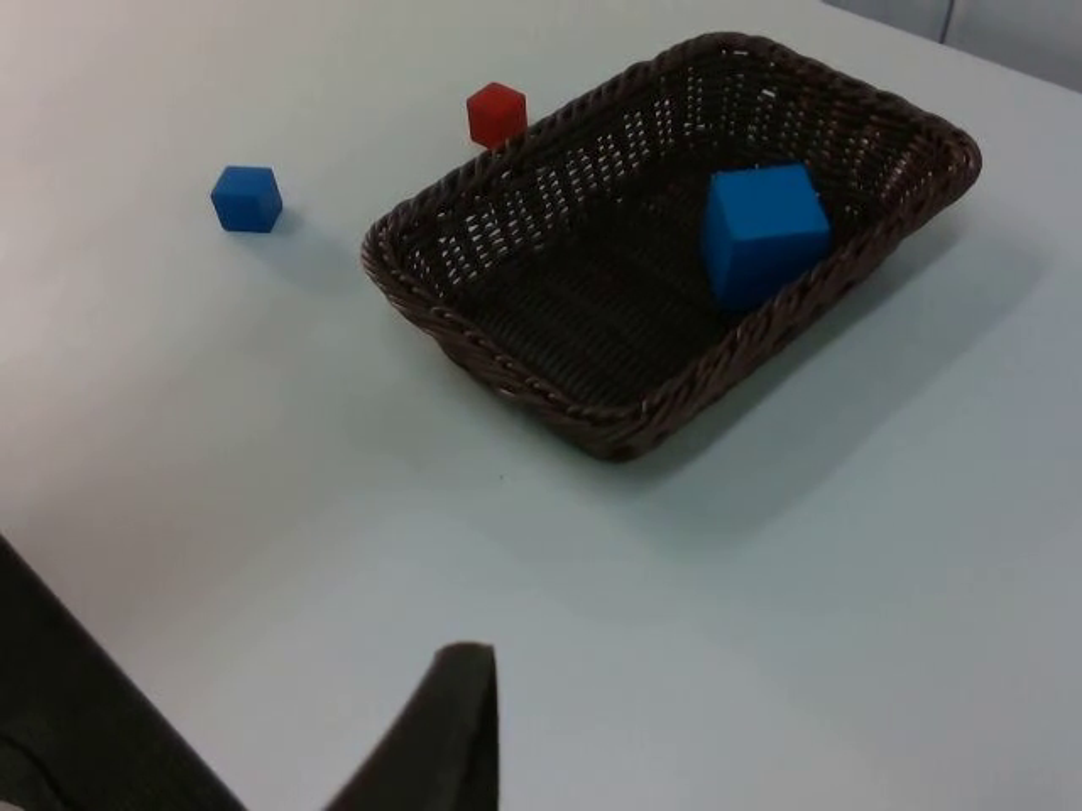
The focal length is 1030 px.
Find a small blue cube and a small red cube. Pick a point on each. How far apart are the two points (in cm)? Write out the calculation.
Small blue cube: pixel (249, 195), depth ≈ 61.2 cm
Small red cube: pixel (496, 112), depth ≈ 65.6 cm
Gap in the image plane ≈ 15.7 cm
Depth gap = 65.6 - 61.2 = 4.4 cm
Distance = sqrt(gap in the image plane^2 + depth gap^2) = sqrt(15.7^2 + 4.4^2) = 16.3 cm
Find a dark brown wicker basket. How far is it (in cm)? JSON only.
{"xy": [509, 362], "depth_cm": 46.5}
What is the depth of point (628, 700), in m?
0.416
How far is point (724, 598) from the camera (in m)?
0.445
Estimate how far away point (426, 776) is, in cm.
8.3
